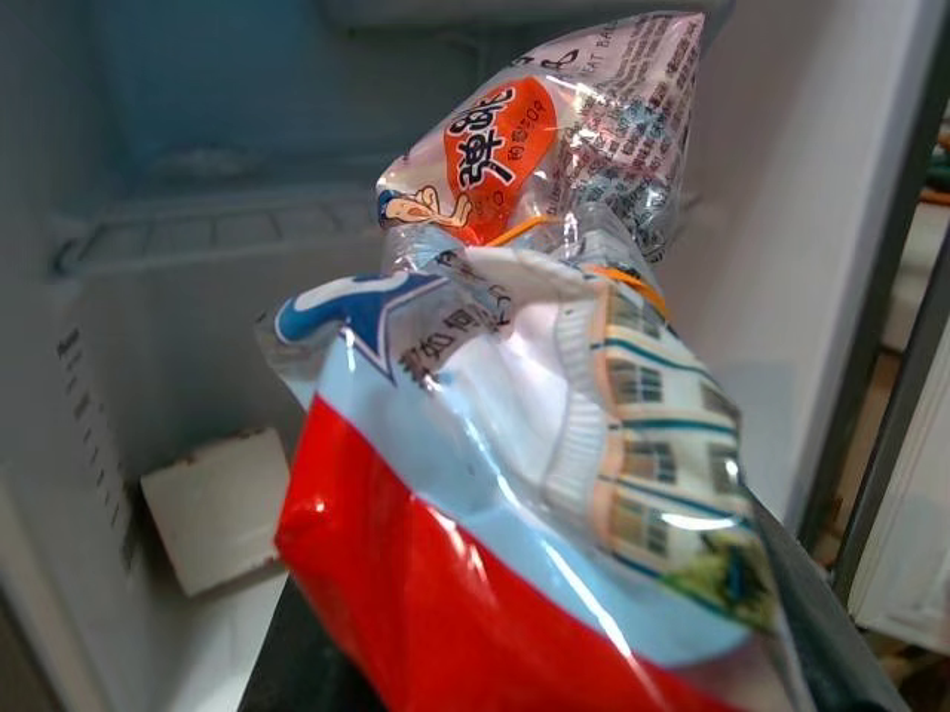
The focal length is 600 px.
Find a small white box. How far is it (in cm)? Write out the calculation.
Pixel: (215, 500)
Endpoints: (203, 447), (253, 568)
Span in pixels = sqrt((253 - 203)^2 + (568 - 447)^2) = 131 px
True span: about 7.3 cm
Depth = focal length * true span / span in pixels = 600 * 7.3 / 131 = 33.4 cm
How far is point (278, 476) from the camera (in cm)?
33.9
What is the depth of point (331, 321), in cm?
6.3
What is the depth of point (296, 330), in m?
0.065
